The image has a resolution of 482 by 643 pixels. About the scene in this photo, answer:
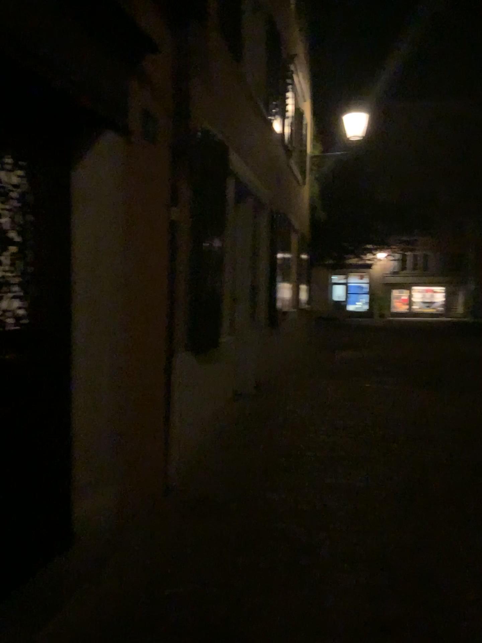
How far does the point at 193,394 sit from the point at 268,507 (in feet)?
3.09

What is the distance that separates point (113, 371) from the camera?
2.63m

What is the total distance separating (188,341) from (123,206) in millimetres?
1150

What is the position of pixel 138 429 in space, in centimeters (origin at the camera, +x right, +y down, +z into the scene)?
(-53, 60, 279)

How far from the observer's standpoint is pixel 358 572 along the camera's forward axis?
2.51 meters

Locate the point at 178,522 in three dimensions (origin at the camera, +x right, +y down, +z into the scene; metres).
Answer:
(-0.34, 1.14, 2.94)

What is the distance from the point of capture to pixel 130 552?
2.58 meters

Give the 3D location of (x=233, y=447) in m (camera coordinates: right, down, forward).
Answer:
(-0.05, 1.05, 4.25)

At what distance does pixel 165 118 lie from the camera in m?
3.06

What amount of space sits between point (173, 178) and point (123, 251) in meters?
0.76

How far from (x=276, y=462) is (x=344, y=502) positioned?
0.77m

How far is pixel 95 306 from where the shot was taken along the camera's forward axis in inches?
102

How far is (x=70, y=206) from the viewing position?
2.49 meters

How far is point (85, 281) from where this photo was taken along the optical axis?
2568 mm

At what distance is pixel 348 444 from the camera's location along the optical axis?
14.4 ft

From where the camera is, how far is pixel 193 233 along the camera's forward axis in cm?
347

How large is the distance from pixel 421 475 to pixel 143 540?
80.9 inches
